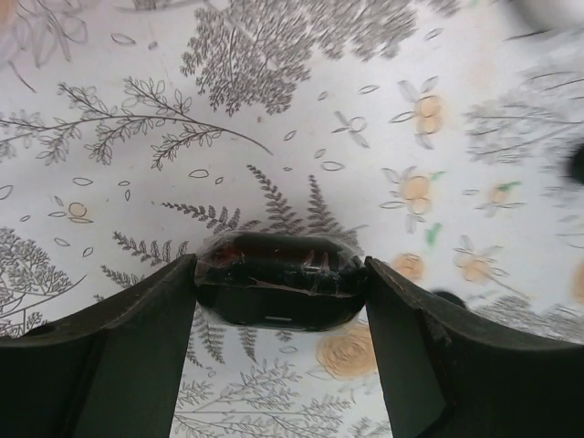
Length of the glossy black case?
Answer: Somewhere around 63 mm.
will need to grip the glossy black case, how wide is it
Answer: I'd put it at 35 mm.
